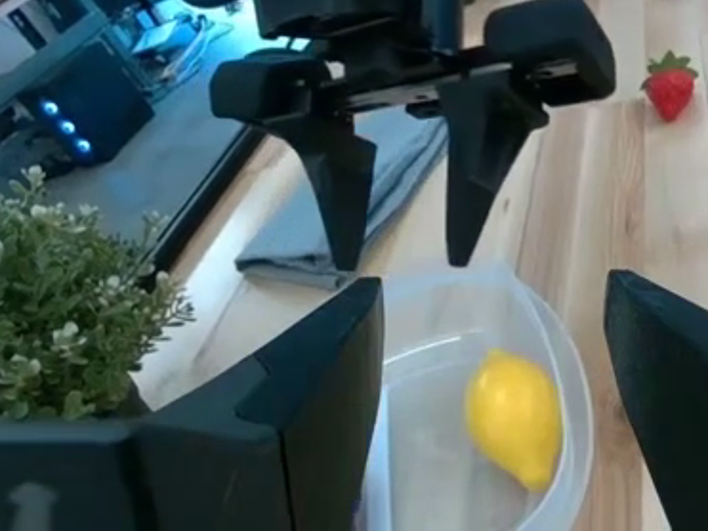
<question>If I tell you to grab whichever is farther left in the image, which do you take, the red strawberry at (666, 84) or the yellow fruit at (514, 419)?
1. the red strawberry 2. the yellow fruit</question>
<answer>2</answer>
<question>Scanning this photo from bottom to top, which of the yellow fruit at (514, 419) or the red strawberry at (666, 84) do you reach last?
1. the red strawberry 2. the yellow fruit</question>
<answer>1</answer>
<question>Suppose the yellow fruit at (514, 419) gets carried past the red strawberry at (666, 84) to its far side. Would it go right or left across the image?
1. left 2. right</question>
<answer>2</answer>
